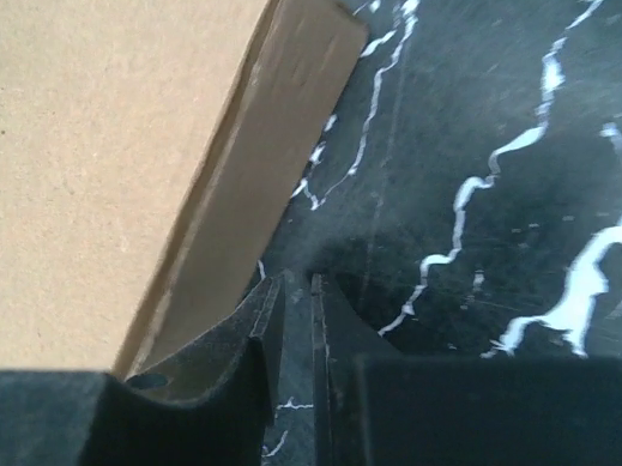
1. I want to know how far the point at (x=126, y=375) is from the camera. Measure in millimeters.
140 millimeters
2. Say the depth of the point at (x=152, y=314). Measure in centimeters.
13.6 centimeters
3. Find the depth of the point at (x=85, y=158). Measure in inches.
5.3 inches
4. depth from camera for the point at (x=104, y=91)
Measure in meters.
0.130 meters
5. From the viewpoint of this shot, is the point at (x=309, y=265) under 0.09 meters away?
no
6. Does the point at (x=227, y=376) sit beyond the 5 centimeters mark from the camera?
yes
